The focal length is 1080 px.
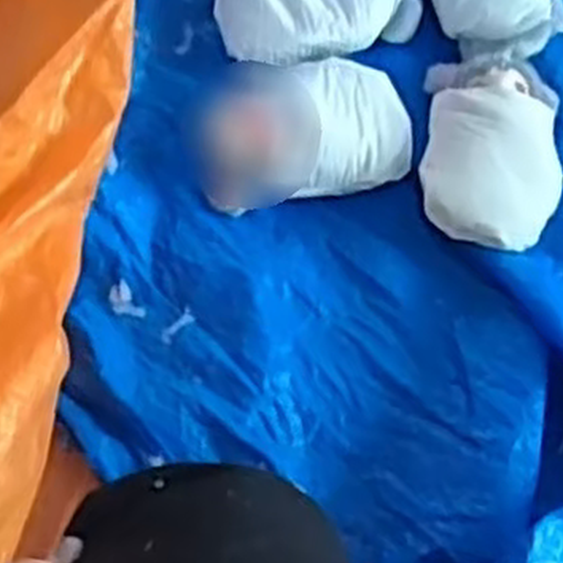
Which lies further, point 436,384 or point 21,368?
point 436,384

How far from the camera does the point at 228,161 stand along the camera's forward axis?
95.0 centimetres

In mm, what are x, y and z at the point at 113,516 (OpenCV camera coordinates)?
(-81, 113, 516)

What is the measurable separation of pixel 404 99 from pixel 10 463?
0.500 meters

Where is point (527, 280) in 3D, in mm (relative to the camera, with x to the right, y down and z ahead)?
(204, 0, 905)

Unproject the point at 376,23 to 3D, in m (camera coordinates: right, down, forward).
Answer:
(0.085, -0.231, 0.988)

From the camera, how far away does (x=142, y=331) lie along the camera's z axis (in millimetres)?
890

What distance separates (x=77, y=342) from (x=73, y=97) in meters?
0.192

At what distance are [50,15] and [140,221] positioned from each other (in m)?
0.188

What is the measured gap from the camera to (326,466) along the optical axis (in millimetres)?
854

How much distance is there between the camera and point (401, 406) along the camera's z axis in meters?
0.876

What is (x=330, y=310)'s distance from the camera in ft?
2.975

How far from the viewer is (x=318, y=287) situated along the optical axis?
3.009 feet

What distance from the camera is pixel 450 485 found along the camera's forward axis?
817mm

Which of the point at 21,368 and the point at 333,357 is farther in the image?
the point at 333,357

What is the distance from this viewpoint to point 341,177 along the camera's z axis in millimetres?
935

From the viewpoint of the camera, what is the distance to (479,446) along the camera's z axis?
0.828 m

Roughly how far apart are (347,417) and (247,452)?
8.9 cm

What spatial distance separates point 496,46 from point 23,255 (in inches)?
18.48

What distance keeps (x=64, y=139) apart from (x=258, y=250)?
19.3 cm
